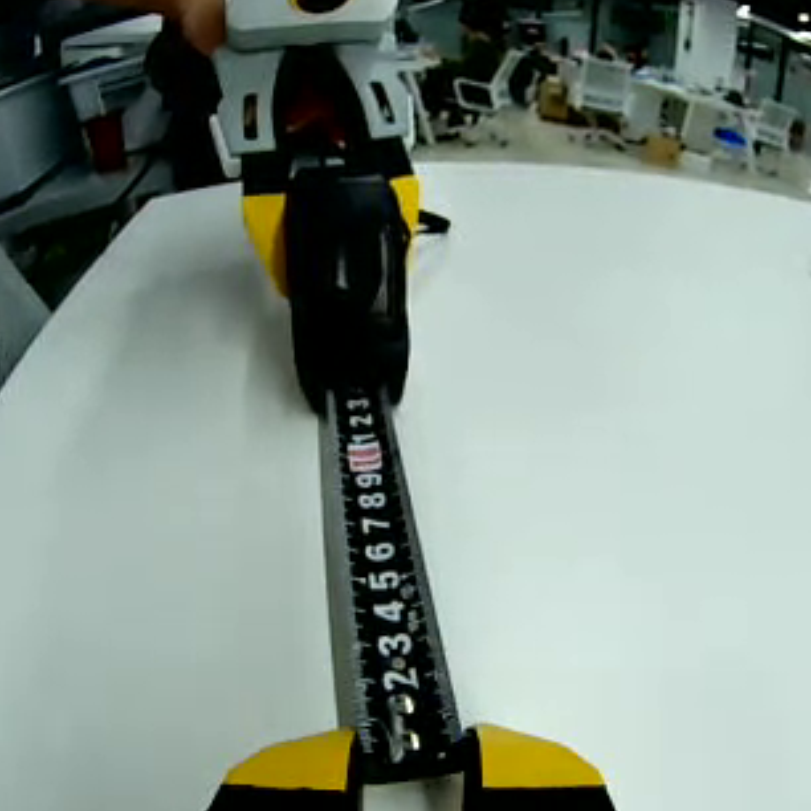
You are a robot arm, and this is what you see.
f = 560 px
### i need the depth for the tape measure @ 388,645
133mm

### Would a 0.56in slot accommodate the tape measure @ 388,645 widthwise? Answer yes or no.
No

